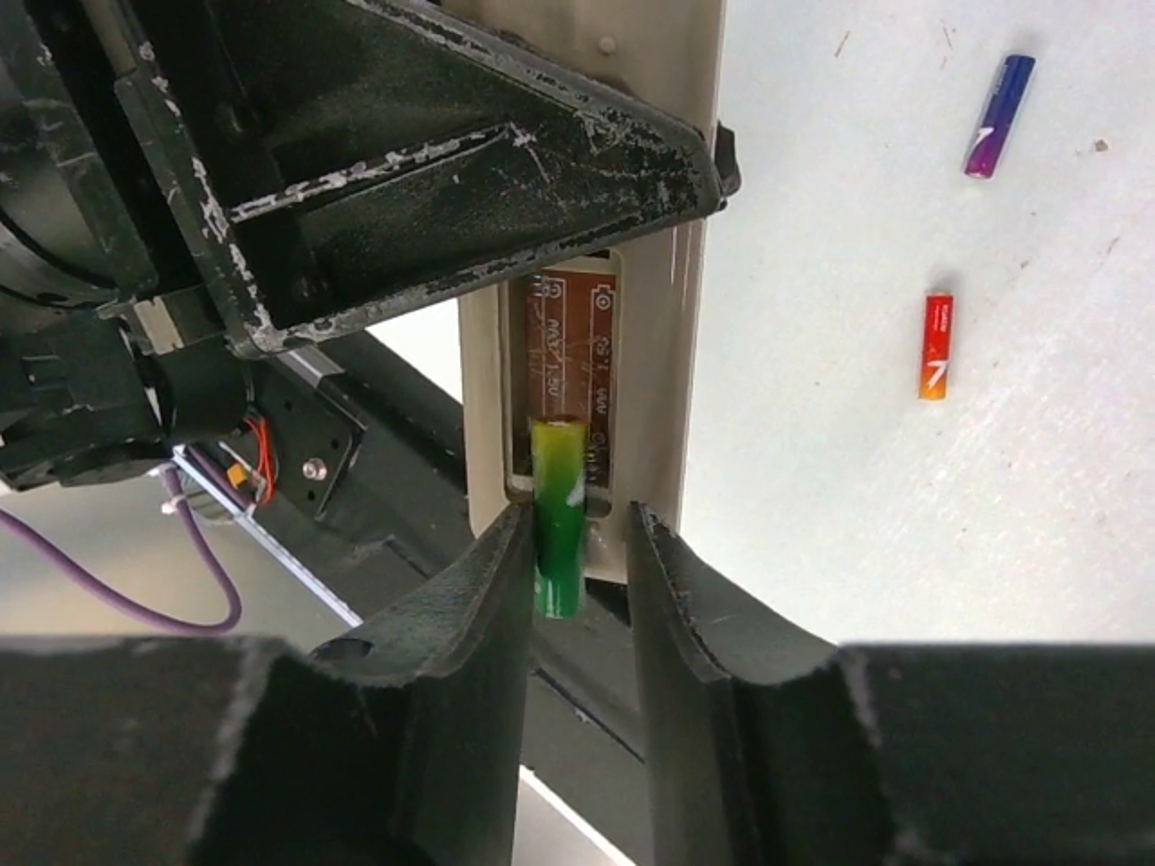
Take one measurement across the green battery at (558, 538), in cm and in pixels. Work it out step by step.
True span ≈ 4.2 cm
Edges: (558, 419), (558, 617)
Apparent span = 617 − 419 = 198 px
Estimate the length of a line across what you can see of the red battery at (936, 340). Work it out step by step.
True span ≈ 4.3 cm
Edges: (931, 400), (940, 294)
Apparent span = √((940 − 931)² + (400 − 294)²) = 106 px
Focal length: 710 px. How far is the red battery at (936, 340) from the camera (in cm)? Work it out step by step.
Depth = focal length × true span / apparent span = 710 × 4.3 / 106 = 28.8 cm
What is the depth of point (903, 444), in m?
0.31
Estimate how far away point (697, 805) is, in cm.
6.5
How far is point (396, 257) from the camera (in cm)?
12.6
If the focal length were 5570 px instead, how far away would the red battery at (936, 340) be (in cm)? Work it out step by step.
Depth = focal length × true span / apparent span = 5570 × 4.3 / 106 = 226.0 cm
